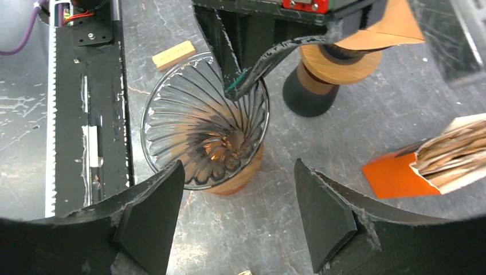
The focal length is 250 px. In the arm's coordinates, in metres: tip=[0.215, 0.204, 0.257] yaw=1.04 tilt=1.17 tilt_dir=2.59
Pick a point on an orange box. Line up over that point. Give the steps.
Orange box: pixel (395, 180)
Where the gripper would land: (238, 170)
Gap right in the image ≈ 0.211 m
Gap up in the image ≈ 0.012 m, after correcting for the viewing angle (in raw pixels, the point is below the landing spot)
Image right, in the arm's axes = (cos(yaw), sin(yaw)) = (cos(1.04), sin(1.04)) = (0.506, 0.862)
Image up, in the arm's axes = (-sin(yaw), cos(yaw)) = (-0.862, 0.506)
Move = gap right × image right + gap up × image up = 0.211 × (0.506, 0.862) + 0.012 × (-0.862, 0.506) = (0.096, 0.188) m
Goal = tip + move = (0.215, 0.204) + (0.096, 0.188) = (0.311, 0.392) m
Length of the move = √(0.096² + 0.188²) = 0.211 m
Already lined up (within 0.02 m)? 0.211 ≥ 0.02, so no
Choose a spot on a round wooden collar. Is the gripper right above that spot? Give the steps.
Round wooden collar: pixel (340, 74)
Where the gripper would land: (238, 170)
Gap right in the image ≈ 0.120 m
Gap up in the image ≈ 0.126 m
Image right, in the arm's axes = (cos(yaw), sin(yaw)) = (cos(1.04), sin(1.04)) = (0.506, 0.862)
Image up, in the arm's axes = (-sin(yaw), cos(yaw)) = (-0.862, 0.506)
Move = gap right × image right + gap up × image up = 0.120 × (0.506, 0.862) + 0.126 × (-0.862, 0.506) = (-0.048, 0.167) m
Goal = tip + move = (0.215, 0.204) + (-0.048, 0.167) = (0.167, 0.371) m
Length of the move = √((-0.048)² + 0.167²) = 0.174 m
Lined up (within 0.02 m)? 0.174 ≥ 0.02, so no
